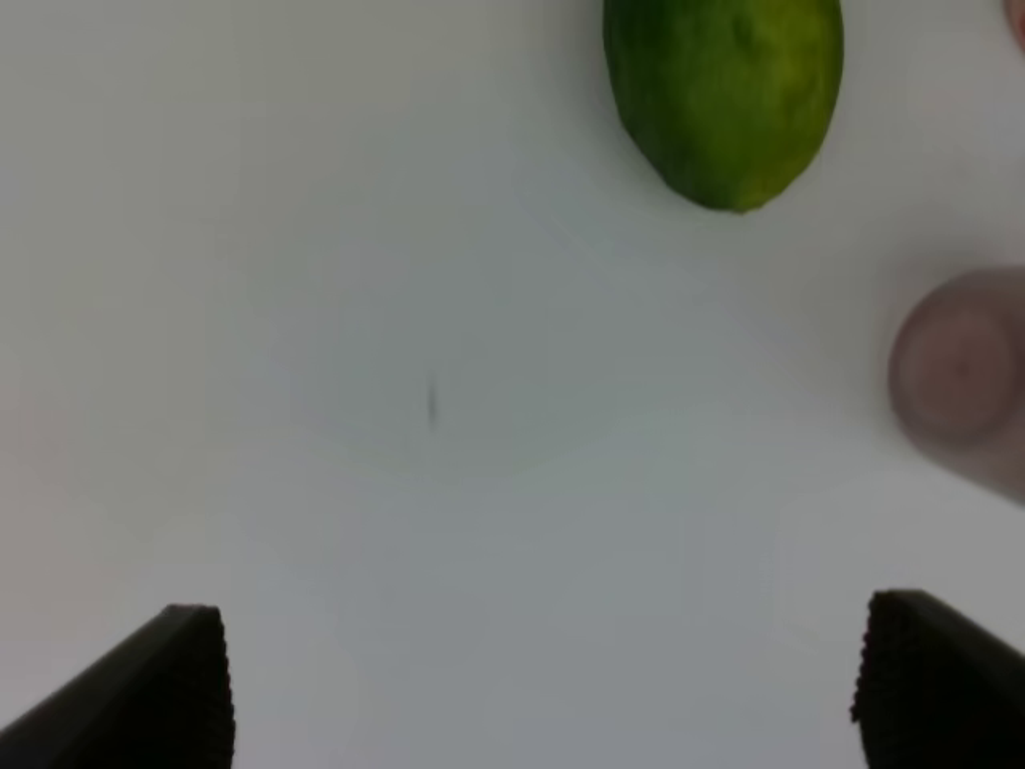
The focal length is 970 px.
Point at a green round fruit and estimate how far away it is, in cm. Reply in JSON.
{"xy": [724, 88], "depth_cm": 23.9}
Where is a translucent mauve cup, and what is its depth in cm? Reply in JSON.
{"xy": [961, 377], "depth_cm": 26.6}
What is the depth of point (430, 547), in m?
0.298
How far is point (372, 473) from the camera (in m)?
0.295
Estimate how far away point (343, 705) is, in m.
0.302
